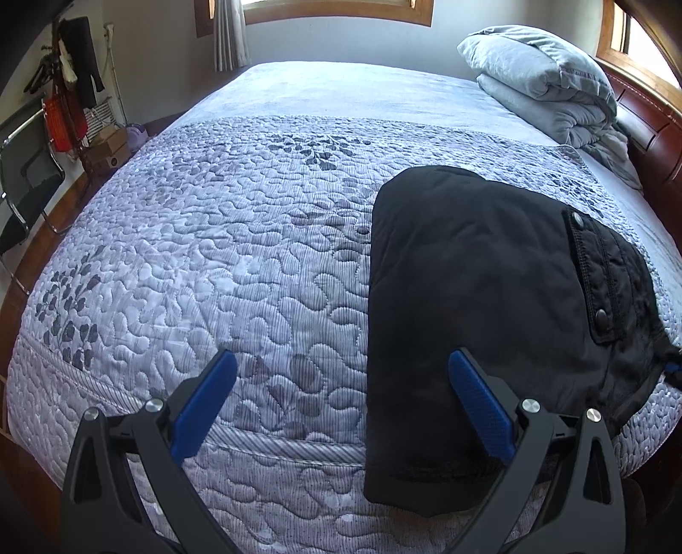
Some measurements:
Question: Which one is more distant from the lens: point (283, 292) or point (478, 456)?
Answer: That would be point (283, 292).

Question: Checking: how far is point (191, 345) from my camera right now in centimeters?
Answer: Point (191, 345) sits about 18.2 cm away.

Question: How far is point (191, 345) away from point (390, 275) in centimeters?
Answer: About 16.4 cm.

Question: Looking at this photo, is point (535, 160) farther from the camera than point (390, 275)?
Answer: yes

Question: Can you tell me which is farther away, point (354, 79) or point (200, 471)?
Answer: My answer is point (354, 79).

